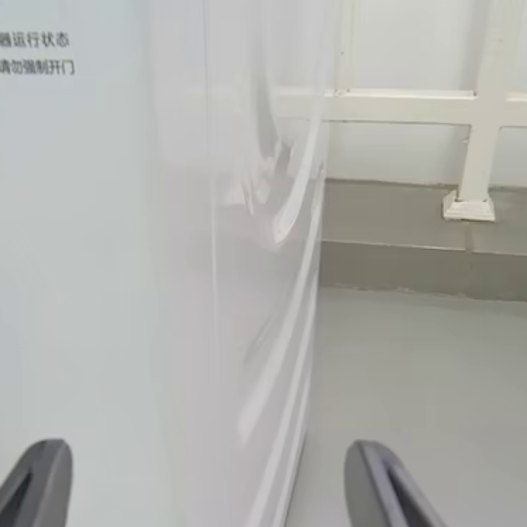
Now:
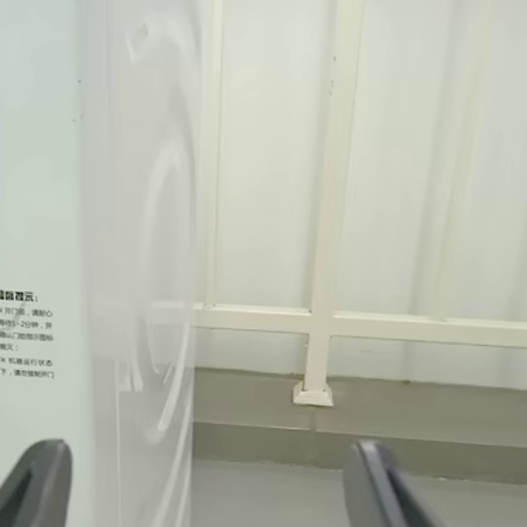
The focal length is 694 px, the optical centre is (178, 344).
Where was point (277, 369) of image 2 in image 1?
[424, 179]
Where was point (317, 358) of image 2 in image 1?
[479, 157]
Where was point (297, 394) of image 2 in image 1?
[449, 206]
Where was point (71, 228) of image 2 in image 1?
out of view
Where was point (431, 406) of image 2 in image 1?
out of view
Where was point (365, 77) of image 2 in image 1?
out of view
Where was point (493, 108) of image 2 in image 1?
out of view
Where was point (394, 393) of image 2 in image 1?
out of view
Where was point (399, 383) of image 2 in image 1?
out of view
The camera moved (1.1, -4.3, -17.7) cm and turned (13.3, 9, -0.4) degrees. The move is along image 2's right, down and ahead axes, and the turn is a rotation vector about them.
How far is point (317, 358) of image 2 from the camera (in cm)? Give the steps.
In image 1: (479, 157)
Lens distortion: small
Without the rotation = (479, 157) rotated by (-13.3, -9, 0.4) degrees = (350, 329)
Shift in x = 350 − 317 = 33 px
Pixels from centre = 350 − 178 = 172 px
Depth = (focal length × move right − pixels from centre × move ahead) / shift = (694 × 1.1 − 172 × (-17.7)) / 33 = (763.4 − (-3044.4)) / 33 = 3807.8 / 33 = 115.4 cm
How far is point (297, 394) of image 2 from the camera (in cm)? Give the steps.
In image 1: (449, 206)
Lens distortion: small
Without the rotation = (449, 206) rotated by (-13.3, -9, 0.4) degrees = (326, 373)
Shift in x = 326 − 297 = 29 px
Pixels from centre = 326 − 178 = 148 px
Depth = (focal length × move right − pixels from centre × move ahead) / shift = (694 × 1.1 − 148 × (-17.7)) / 29 = (763.4 − (-2619.6)) / 29 = 3383 / 29 = 116.7 cm
